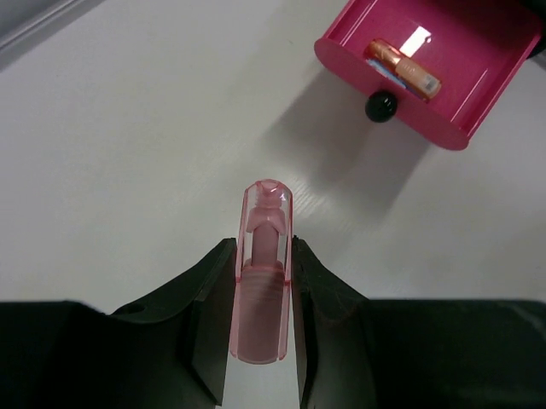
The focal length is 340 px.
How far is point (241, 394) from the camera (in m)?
0.338
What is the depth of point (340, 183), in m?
0.421
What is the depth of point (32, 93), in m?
0.391
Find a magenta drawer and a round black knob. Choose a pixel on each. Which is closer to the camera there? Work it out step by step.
Magenta drawer: at (474, 43), depth ≈ 34.9 cm
Round black knob: at (381, 106), depth ≈ 31.6 cm
Comparison: 31.6 < 34.9
Answer: round black knob
